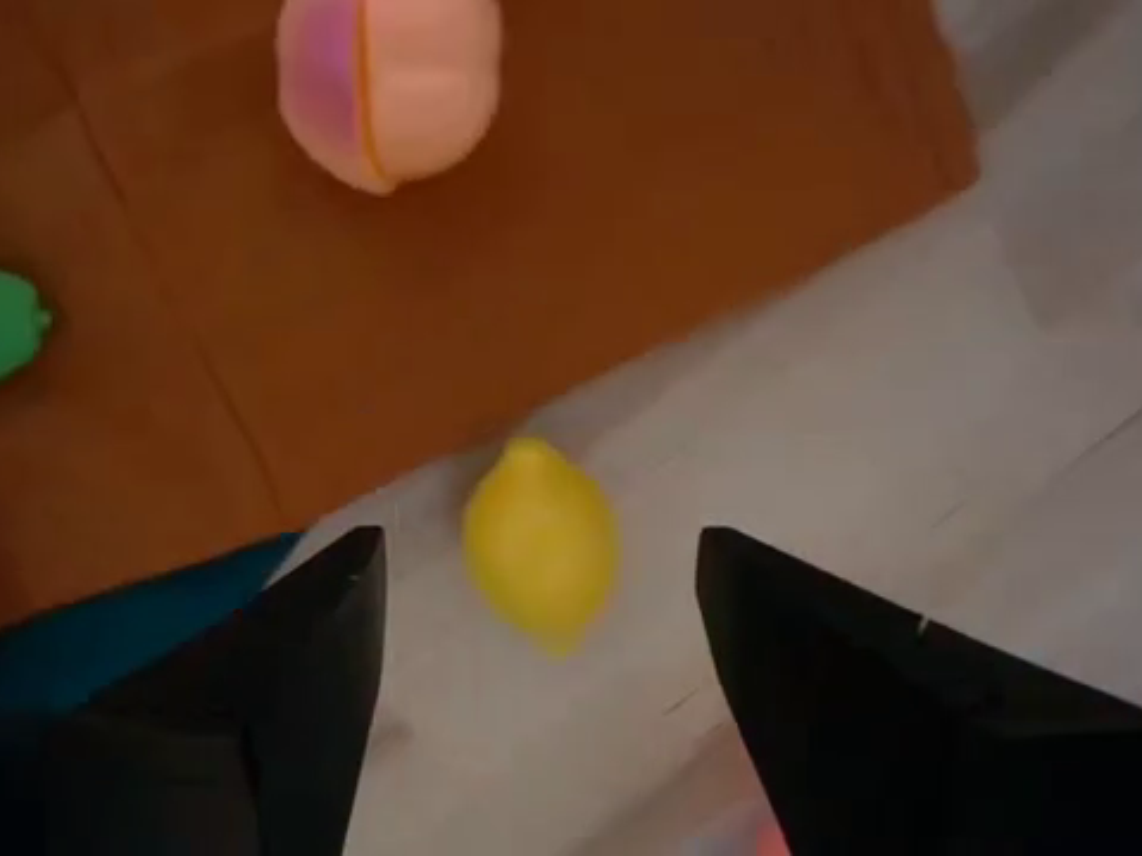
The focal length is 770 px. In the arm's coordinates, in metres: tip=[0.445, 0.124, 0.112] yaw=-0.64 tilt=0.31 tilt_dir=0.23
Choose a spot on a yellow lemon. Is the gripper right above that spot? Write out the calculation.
Yellow lemon: pixel (536, 531)
Going straight down, the gripper lands at: (431, 459)
Error right in the image ~ 0.022 m
Error up in the image ~ -0.014 m
Image right, in the arm's axes = (cos(yaw), sin(yaw)) = (cos(-0.64), sin(-0.64)) = (0.802, -0.597)
Image up, in the arm's axes = (-sin(yaw), cos(yaw)) = (0.597, 0.802)
Move = error right * image right + error up * image up = 0.022 * (0.802, -0.597) + (-0.014) * (0.597, 0.802) = (0.009, -0.024) m
Goal = tip + move = (0.445, 0.124) + (0.009, -0.024) = (0.454, 0.100) m
Distance to move = sqrt(0.009**2 + (-0.024)**2) = 0.026 m
Lined up (within 0.02 m)? 0.026 >= 0.02, so no
